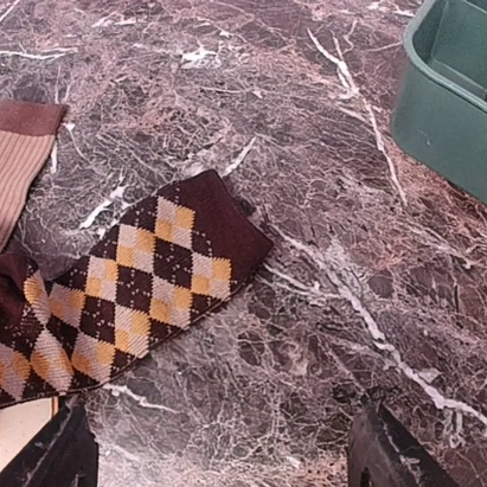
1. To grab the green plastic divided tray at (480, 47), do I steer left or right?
Right, that's it.
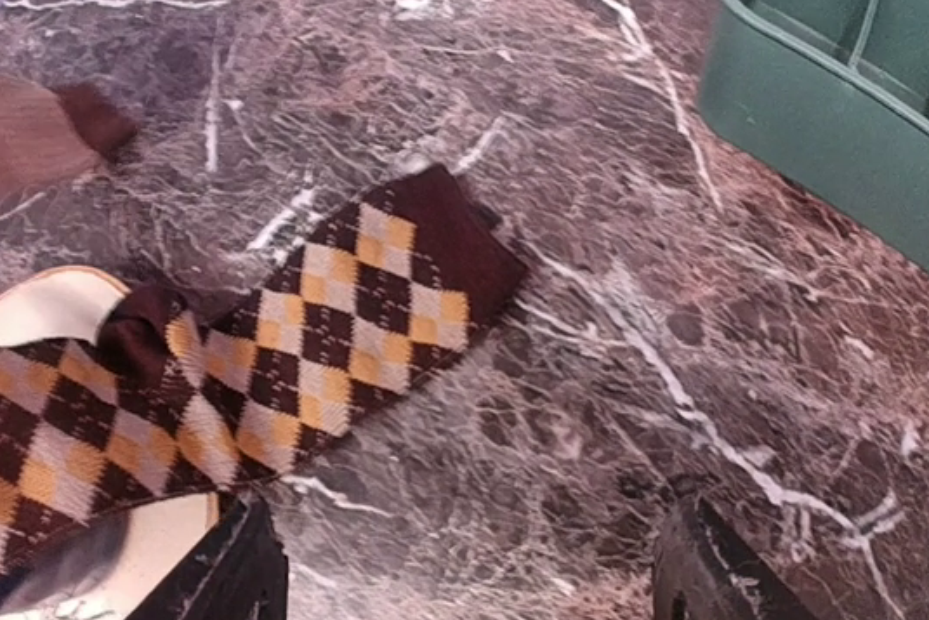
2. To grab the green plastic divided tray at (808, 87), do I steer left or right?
Right, that's it.
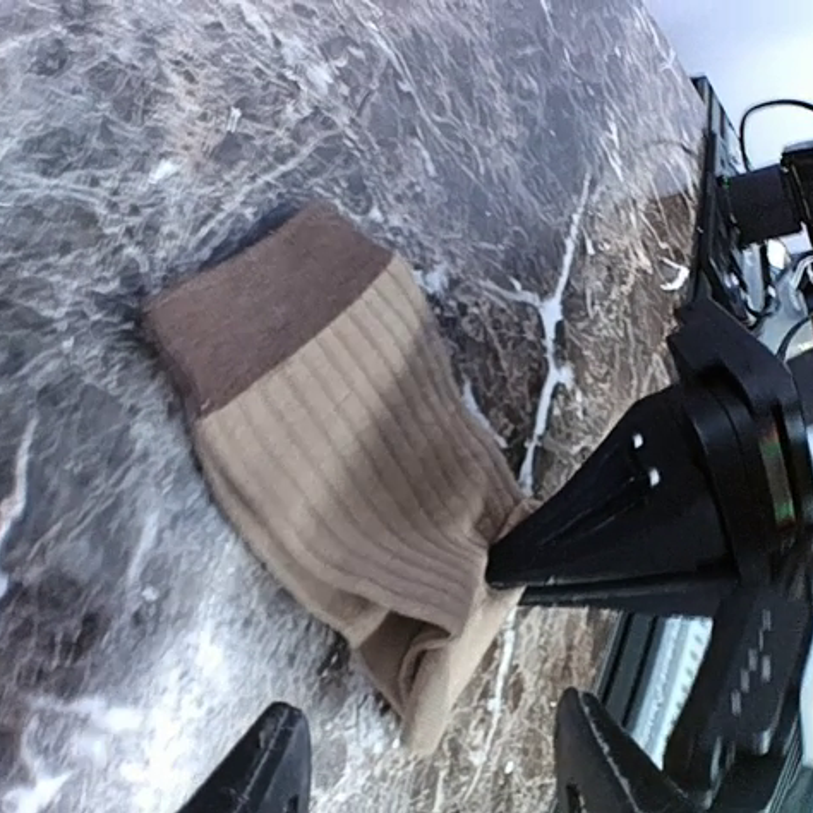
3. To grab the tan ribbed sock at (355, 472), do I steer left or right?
Left, that's it.
